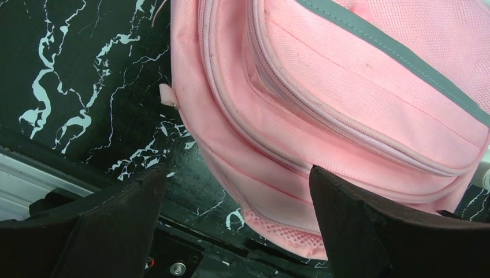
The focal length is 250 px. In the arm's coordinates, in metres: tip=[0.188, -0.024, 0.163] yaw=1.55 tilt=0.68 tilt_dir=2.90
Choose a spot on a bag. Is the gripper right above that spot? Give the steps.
Bag: pixel (339, 85)
Where the gripper would land: (233, 165)
Error right in the image ≈ 0.070 m
Error up in the image ≈ 0.050 m
Image right, in the arm's axes = (cos(yaw), sin(yaw)) = (cos(1.55), sin(1.55)) = (0.021, 1.000)
Image up, in the arm's axes = (-sin(yaw), cos(yaw)) = (-1.000, 0.021)
Move = error right * image right + error up * image up = 0.070 * (0.021, 1.000) + 0.050 * (-1.000, 0.021) = (-0.049, 0.071) m
Target = tip + move = (0.188, -0.024) + (-0.049, 0.071) = (0.139, 0.047) m
Distance to move = sqrt((-0.049)^2 + 0.071^2) = 0.086 m
Lined up (within 0.02 m)? 0.086 >= 0.02, so no
